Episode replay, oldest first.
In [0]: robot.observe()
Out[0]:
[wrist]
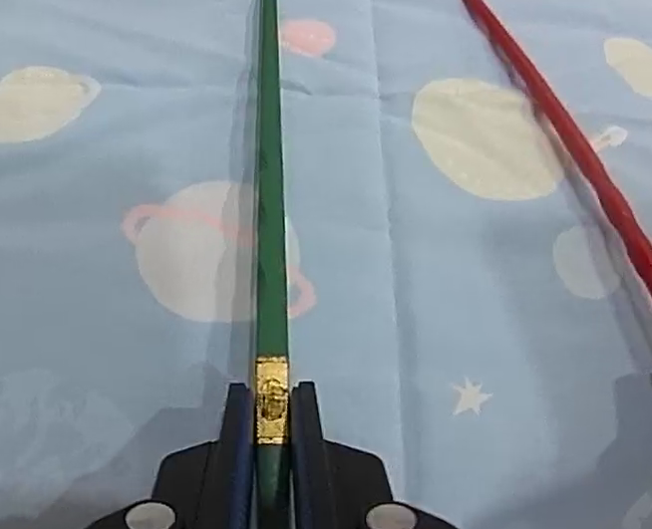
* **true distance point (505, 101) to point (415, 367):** 10.4cm
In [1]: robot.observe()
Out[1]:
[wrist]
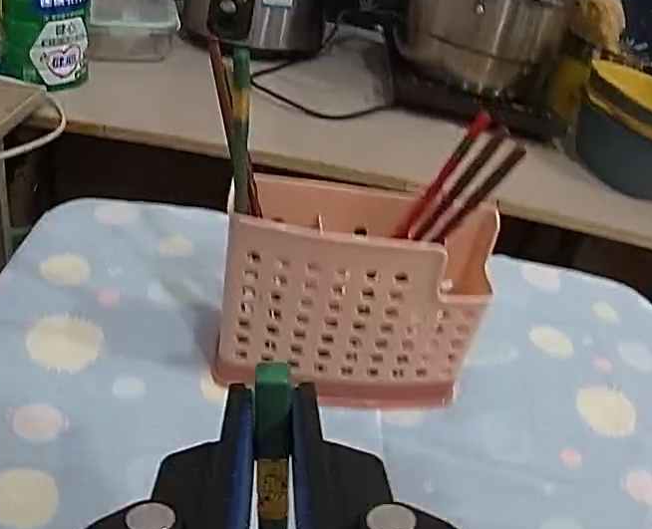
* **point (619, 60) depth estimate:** 96.6cm
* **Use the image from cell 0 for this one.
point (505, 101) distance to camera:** 20.1cm
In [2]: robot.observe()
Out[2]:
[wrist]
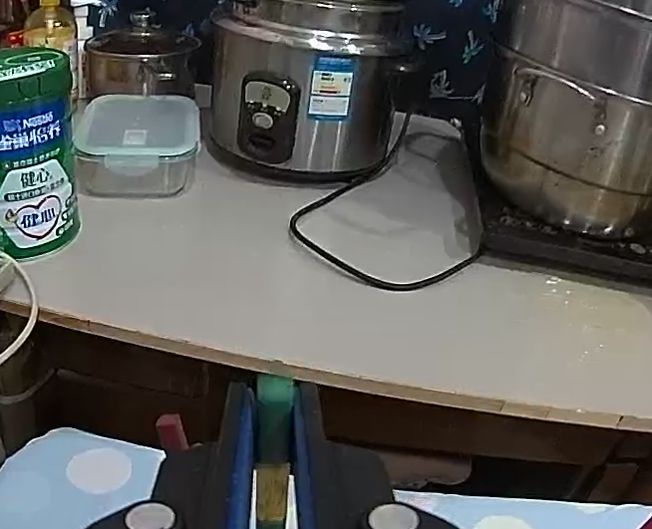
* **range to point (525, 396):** 50.4cm
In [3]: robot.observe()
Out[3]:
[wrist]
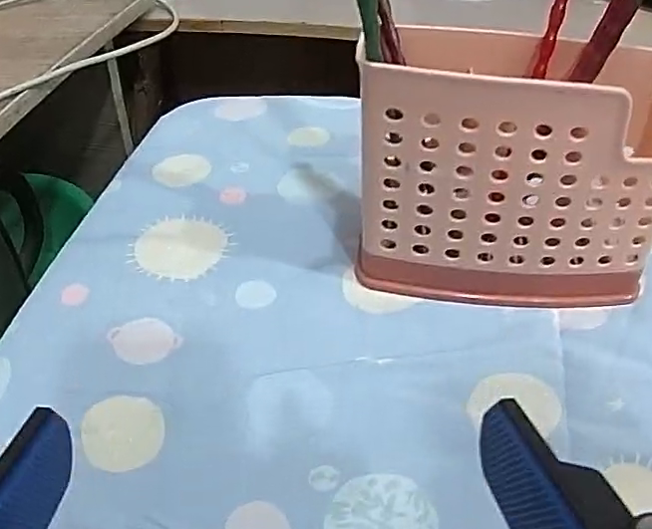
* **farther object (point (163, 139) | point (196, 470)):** point (163, 139)
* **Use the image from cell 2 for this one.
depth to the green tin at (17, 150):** 49.7cm
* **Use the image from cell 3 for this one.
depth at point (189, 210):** 44.0cm
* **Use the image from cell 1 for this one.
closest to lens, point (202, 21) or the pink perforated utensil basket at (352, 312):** the pink perforated utensil basket at (352, 312)
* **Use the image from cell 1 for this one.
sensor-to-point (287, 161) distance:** 70.3cm
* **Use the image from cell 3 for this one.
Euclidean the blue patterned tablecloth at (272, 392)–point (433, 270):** 12.0cm
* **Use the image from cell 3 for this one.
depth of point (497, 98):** 27.9cm
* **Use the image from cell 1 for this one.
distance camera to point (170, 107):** 75.2cm
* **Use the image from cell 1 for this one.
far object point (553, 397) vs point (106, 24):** point (106, 24)
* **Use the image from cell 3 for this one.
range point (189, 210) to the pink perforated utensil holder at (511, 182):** 23.5cm
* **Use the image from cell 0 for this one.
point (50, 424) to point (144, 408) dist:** 2.3cm
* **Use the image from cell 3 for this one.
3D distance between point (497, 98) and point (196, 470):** 23.3cm
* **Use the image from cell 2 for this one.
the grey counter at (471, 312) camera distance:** 59.6cm
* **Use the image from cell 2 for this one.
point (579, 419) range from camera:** 49.8cm
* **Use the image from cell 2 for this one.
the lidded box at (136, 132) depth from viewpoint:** 68.6cm
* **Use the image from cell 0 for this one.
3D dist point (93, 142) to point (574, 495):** 16.5cm
